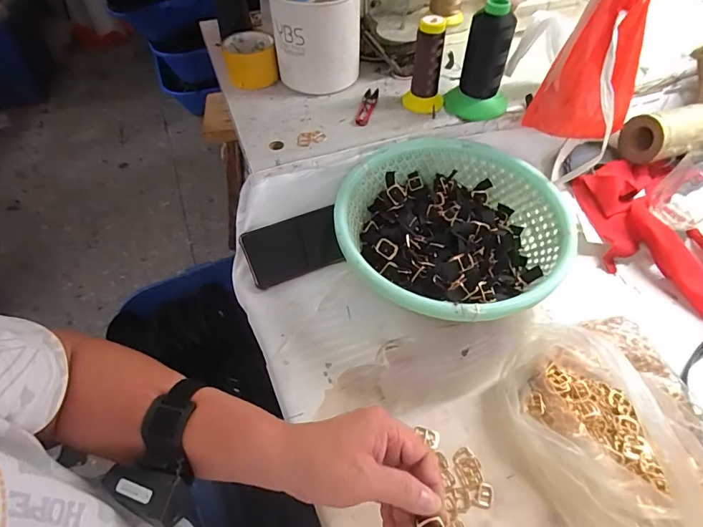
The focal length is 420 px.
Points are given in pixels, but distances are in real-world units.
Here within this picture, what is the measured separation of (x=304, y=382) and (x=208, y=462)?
15.0 cm

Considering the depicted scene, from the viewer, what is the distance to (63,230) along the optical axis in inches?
68.62

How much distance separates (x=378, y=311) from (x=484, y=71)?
1.192 ft

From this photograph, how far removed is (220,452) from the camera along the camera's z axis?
32.7 cm

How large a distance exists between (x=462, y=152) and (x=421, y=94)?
0.121 metres

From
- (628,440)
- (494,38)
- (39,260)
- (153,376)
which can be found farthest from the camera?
(39,260)

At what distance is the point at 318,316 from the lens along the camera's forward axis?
0.524 metres

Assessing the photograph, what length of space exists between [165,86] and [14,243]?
99.6 cm

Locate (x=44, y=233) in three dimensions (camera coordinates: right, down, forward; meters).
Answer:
(-1.252, -0.121, 1.727)

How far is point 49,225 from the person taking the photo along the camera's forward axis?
1750 mm

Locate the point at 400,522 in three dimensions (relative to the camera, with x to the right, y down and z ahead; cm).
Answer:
(3.6, 19.2, 31.5)

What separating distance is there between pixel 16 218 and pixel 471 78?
6.263 ft

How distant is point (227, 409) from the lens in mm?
337

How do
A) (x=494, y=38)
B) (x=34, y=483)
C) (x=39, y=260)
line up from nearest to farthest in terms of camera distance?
(x=34, y=483)
(x=494, y=38)
(x=39, y=260)

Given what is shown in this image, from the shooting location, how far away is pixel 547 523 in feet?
1.238

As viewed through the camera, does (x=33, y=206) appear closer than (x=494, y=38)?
No

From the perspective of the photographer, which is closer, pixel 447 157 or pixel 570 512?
pixel 570 512

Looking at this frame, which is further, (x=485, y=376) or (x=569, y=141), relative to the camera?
(x=569, y=141)

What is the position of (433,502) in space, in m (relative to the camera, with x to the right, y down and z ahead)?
(0.057, 0.166, 0.295)

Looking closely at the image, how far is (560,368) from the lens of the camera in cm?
45.0

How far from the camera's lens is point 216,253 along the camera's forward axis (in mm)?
1686

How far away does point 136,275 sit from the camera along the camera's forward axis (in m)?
1.688

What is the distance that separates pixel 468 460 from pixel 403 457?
13.6 centimetres
